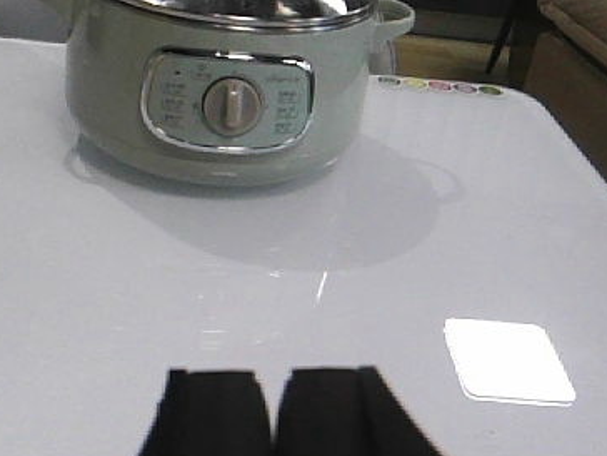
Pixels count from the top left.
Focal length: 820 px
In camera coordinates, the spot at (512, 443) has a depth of 44.1 cm.
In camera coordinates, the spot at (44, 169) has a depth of 61.9 cm.
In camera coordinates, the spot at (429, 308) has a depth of 53.7 cm.
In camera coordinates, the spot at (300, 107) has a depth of 57.7 cm.
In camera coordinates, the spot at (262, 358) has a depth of 47.0 cm.
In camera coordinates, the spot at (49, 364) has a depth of 44.2 cm.
